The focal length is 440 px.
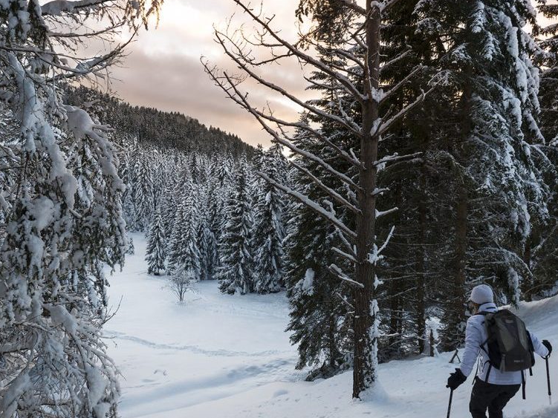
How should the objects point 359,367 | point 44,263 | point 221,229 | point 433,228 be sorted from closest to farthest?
point 44,263
point 359,367
point 433,228
point 221,229

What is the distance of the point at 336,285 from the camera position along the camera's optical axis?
48.1 feet

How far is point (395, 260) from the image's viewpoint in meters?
13.7

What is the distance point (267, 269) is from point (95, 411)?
41966 mm

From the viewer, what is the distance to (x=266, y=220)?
44204 millimetres

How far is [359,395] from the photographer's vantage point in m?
7.29

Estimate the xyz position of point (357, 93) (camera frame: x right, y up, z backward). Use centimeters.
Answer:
(123, 181, -698)

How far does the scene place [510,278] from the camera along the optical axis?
12022mm

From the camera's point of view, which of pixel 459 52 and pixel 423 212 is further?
pixel 423 212

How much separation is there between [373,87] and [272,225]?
36.9 metres

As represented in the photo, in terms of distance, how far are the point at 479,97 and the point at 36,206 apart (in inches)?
403

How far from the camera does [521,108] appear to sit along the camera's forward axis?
11.9m

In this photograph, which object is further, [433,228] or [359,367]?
[433,228]

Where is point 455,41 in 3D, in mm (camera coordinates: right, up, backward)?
(4375, 4150, -11127)

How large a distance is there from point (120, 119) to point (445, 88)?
8.91 metres

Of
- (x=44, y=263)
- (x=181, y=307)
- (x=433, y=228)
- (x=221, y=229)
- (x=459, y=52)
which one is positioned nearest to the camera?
(x=44, y=263)

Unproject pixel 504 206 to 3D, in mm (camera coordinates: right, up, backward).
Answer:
(5645, 73, -11321)

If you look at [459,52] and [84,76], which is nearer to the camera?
[84,76]

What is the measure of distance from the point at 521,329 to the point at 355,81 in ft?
23.4

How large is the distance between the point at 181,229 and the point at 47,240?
171 feet

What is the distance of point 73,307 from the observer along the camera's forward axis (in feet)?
15.8

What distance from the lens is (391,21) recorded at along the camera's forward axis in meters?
11.9

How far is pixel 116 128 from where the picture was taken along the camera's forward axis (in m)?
5.18
